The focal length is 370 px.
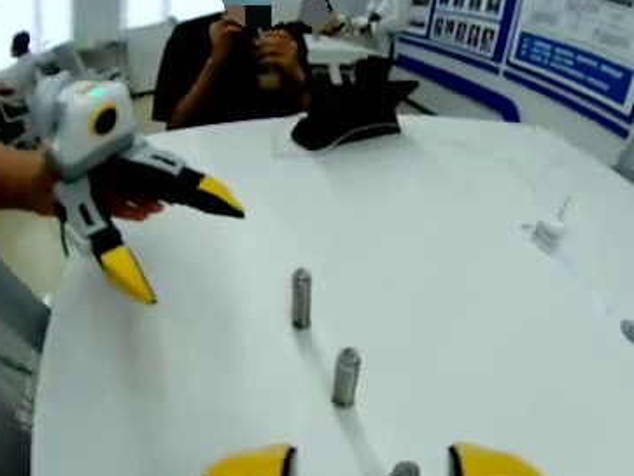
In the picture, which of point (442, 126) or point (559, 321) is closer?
point (559, 321)

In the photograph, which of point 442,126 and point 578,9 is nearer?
point 442,126

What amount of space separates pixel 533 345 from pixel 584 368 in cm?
5.9

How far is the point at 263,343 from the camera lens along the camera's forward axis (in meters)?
0.289

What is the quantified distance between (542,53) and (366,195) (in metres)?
2.417

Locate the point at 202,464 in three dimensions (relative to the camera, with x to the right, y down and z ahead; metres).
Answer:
(-0.082, 0.145, 0.202)

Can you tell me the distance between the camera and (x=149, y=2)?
333.3 cm

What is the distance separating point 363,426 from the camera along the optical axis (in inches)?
9.08

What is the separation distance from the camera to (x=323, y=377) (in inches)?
10.40

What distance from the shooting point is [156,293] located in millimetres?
332

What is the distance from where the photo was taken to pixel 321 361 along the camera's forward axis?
0.907ft

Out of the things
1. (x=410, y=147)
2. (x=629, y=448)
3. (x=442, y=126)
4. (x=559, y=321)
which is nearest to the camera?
(x=629, y=448)

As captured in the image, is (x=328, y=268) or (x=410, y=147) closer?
(x=328, y=268)

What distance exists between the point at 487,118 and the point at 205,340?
2.999 metres

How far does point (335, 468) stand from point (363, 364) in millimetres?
89

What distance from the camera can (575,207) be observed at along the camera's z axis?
53.5 cm

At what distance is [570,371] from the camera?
10.21 inches

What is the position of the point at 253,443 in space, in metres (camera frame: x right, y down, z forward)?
(-0.047, 0.135, 0.218)

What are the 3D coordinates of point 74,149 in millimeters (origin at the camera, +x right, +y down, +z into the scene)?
(-183, -69, 227)

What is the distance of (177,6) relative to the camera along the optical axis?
3471 mm

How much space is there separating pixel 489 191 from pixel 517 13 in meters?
2.524

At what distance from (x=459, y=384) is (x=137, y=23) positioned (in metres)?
4.750

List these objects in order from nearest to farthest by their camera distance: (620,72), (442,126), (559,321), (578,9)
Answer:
1. (559,321)
2. (442,126)
3. (620,72)
4. (578,9)
